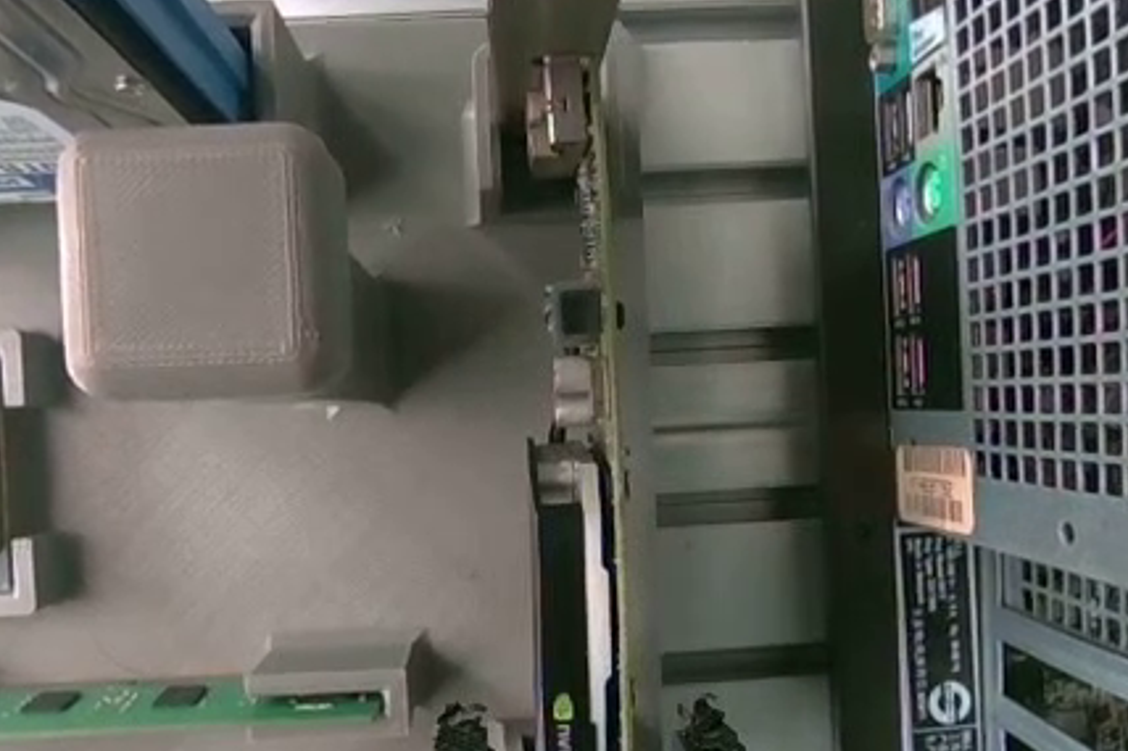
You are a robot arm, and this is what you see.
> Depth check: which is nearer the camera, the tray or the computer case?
The computer case
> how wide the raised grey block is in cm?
3.1 cm
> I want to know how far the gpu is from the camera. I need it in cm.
17.6 cm
